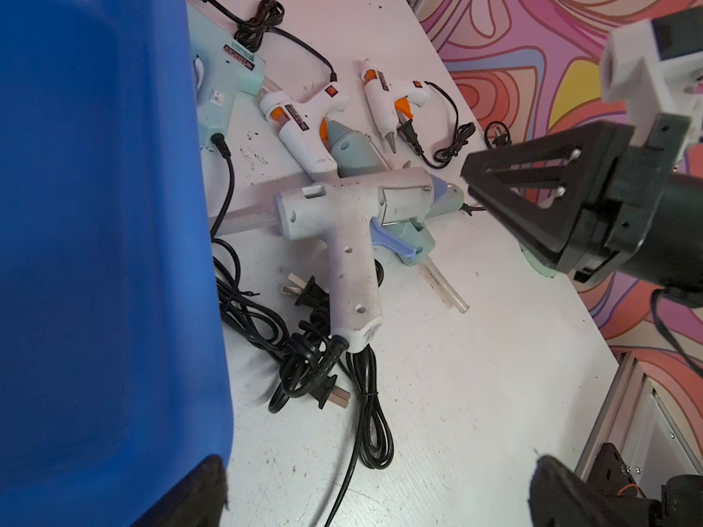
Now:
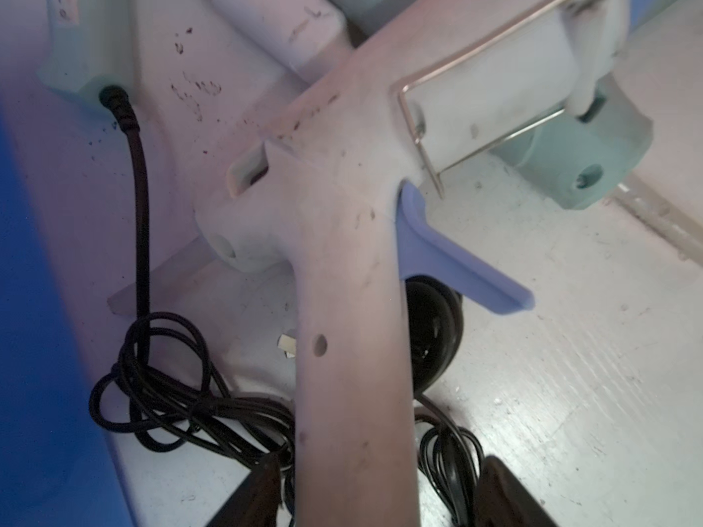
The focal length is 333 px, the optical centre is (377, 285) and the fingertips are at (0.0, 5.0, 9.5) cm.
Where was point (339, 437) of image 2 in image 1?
[359, 274]
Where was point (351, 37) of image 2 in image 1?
[337, 173]
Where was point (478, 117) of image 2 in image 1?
[398, 206]
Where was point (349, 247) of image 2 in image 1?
[359, 225]
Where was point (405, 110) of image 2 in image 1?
[382, 195]
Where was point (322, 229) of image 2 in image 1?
[348, 217]
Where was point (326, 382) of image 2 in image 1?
[351, 260]
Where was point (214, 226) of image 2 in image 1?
[291, 205]
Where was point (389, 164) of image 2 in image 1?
[371, 208]
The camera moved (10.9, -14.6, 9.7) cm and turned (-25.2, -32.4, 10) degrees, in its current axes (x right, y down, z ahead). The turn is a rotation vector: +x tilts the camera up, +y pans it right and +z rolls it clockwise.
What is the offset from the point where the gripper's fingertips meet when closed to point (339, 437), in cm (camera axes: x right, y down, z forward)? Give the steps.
Same point in image 1: (359, 274)
Lens distortion: small
Corrected for the turn = (359, 274) rotated by (25.2, 32.4, -10) degrees = (560, 80)
Parallax in y = 80 - 437 = -357 px
Pixels from centre = 80 - 285 = -205 px
Depth = (focal length * move down - pixels from centre * move ahead) / parallax = (333 * (-14.6) - (-205) * 9.7) / (-357) = (-4861.8 - (-1988.5)) / (-357) = -2873.3 / (-357) = 8.0 cm
Right of the camera ~ -0.9 cm
Down from the camera ~ 3.4 cm
From the fingertips = (right, down, depth) - fingertips = (-0.9, 3.4, 8.0) - (0.0, 5.0, 9.5) = (-0.9, -1.6, -1.5) cm
Would the fingertips close on that exact spot? no
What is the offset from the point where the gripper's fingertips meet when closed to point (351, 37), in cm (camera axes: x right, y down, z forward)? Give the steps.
Same point in image 1: (337, 173)
Lens distortion: small
Corrected for the turn = (337, 173) rotated by (25.2, 32.4, -10) degrees = (512, -68)
Parallax in x = 512 - 351 = 161 px
Pixels from centre = 512 - 377 = 135 px
Depth = (focal length * move right - pixels from centre * move ahead) / parallax = (333 * 10.9 - 135 * 9.7) / 161 = (3629.7 - 1309.5) / 161 = 2320.2 / 161 = 14.4 cm
Right of the camera ~ -1.2 cm
Down from the camera ~ -10.1 cm
From the fingertips = (right, down, depth) - fingertips = (-1.2, -10.1, 14.4) - (0.0, 5.0, 9.5) = (-1.2, -15.1, 4.9) cm
Would the fingertips close on that exact spot? no
